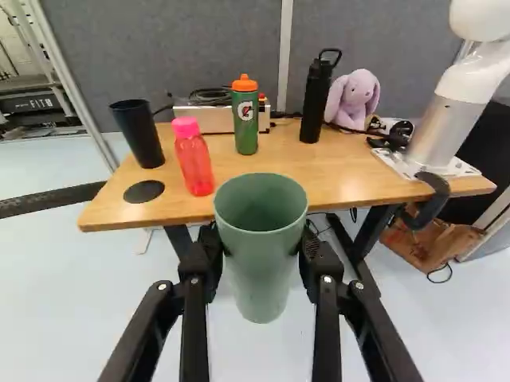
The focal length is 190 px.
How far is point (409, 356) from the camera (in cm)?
8.2
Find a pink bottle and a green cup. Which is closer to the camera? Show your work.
Pink bottle: at (195, 161), depth ≈ 39.5 cm
Green cup: at (259, 274), depth ≈ 15.7 cm
Depths: 15.7 < 39.5
Closer: green cup
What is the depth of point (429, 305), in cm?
91.8
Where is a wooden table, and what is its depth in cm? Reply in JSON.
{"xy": [335, 176], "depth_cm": 52.9}
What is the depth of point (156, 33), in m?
0.672
